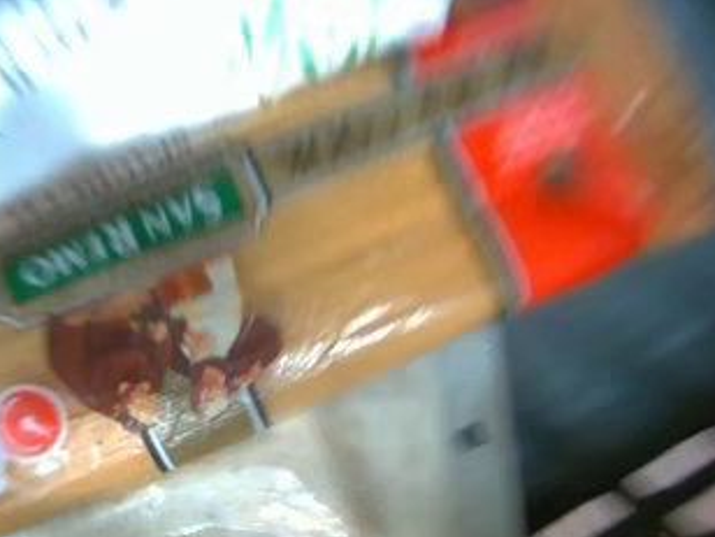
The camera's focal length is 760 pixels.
How far from the camera would you say the spot at pixel [521, 328] is?
=> ~256 mm.
Looking at this photo, would you say the spot at pixel [131, 24] is nearer to the camera than the spot at pixel [523, 442]?
=> Yep.
Say how far the spot at pixel [175, 489] is from the spot at pixel [521, 328].
=> ~123 mm.
Please tell me the depth of the spot at pixel [446, 294] as seen from the camera.
=> ~212 mm.
i need the depth for the spot at pixel [47, 445]
=> ~187 mm.
What's the distance from my viewpoint to the spot at pixel [175, 489]?
=> ~208 mm.
How far is the spot at pixel [377, 108] from me, looking through this camera?
=> ~213 mm.
How far would I have to move to get from the spot at pixel [523, 442] to the spot at pixel [446, 294] in a straight line?
=> ~75 mm.
